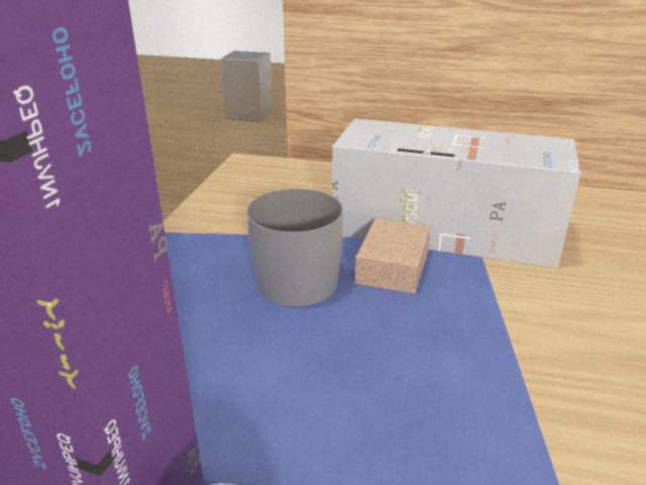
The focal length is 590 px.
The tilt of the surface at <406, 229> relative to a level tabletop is 0°.
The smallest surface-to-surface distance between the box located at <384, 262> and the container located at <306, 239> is 1.2 centimetres.
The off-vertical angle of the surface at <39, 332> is 0°.
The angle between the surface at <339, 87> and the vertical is 0°.
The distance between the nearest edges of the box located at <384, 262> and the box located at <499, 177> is 0.5 centimetres.
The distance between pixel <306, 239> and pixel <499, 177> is 17.0 centimetres.
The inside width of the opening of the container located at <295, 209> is 7.1 centimetres.
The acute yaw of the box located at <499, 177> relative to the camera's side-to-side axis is 17°.
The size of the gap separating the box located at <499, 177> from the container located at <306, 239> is 4.6 centimetres.
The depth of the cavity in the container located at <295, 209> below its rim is 6.2 centimetres.
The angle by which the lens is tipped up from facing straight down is 60°.
